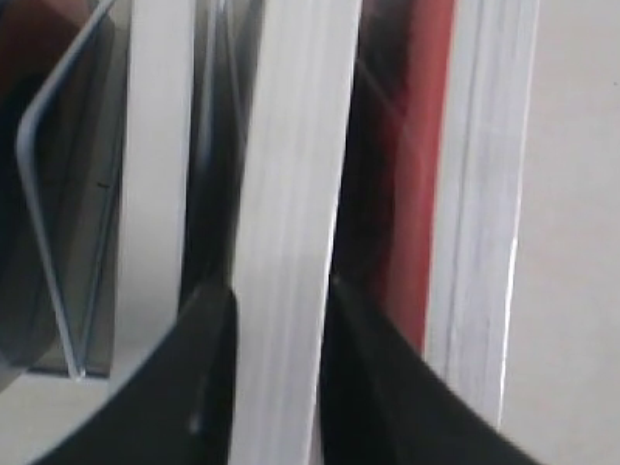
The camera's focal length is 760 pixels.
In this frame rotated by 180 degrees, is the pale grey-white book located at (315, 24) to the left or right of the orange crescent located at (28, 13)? Left.
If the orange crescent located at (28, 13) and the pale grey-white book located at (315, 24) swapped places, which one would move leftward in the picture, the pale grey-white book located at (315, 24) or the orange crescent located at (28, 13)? The pale grey-white book.
